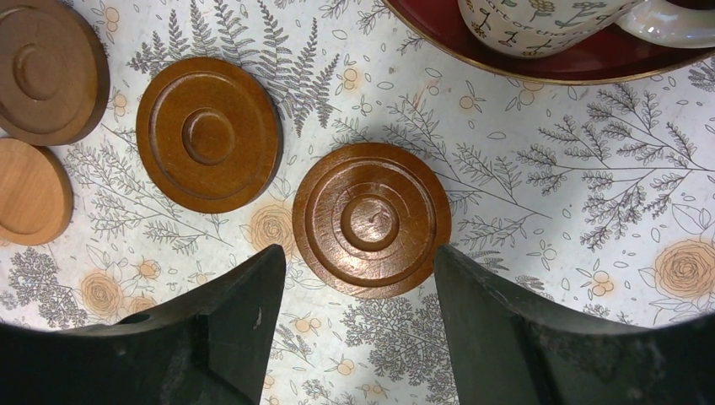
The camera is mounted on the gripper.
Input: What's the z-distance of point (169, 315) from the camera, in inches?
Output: It's about 3.0 inches away.
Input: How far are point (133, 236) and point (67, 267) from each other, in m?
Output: 0.075 meters or so.
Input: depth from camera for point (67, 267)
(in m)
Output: Close to 0.310 meters.
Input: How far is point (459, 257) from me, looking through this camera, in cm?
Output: Close to 12.2 centimeters.
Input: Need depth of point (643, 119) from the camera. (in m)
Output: That's 0.221 meters.
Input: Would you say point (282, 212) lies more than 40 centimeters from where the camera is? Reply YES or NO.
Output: NO.
